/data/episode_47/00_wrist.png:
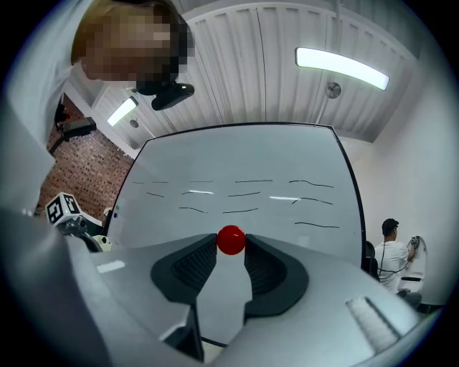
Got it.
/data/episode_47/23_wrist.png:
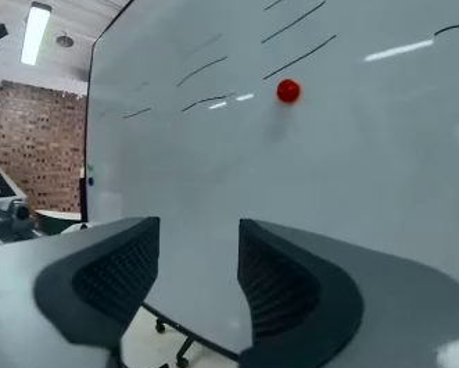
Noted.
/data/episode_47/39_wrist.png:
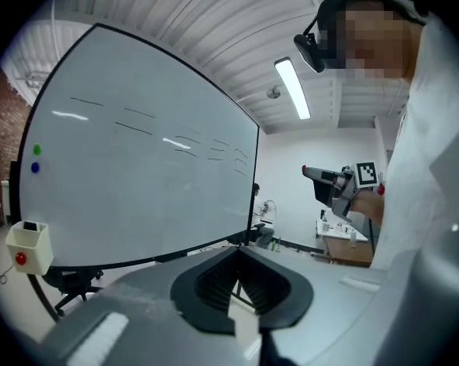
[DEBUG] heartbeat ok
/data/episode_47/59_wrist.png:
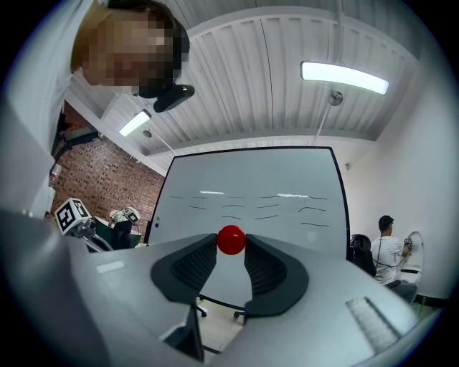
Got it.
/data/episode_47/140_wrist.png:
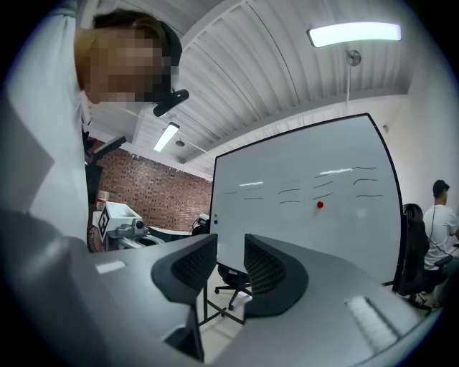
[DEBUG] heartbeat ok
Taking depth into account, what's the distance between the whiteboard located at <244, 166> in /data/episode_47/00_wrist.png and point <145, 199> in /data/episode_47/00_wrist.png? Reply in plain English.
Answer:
From the whiteboard located at <244, 166> in /data/episode_47/00_wrist.png to point <145, 199> in /data/episode_47/00_wrist.png it is 489 mm.
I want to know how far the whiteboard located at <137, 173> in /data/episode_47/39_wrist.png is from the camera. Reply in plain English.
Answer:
The distance from the camera to the whiteboard located at <137, 173> in /data/episode_47/39_wrist.png comes out to 353 mm.
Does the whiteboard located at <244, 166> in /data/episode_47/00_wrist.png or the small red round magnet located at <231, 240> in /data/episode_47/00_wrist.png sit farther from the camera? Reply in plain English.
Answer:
Between the whiteboard located at <244, 166> in /data/episode_47/00_wrist.png and the small red round magnet located at <231, 240> in /data/episode_47/00_wrist.png, the more distant from the lens is the whiteboard.
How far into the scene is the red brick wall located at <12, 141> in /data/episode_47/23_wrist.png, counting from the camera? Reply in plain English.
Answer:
Seen from the camera, the red brick wall located at <12, 141> in /data/episode_47/23_wrist.png lies at a depth of 2272 mm.
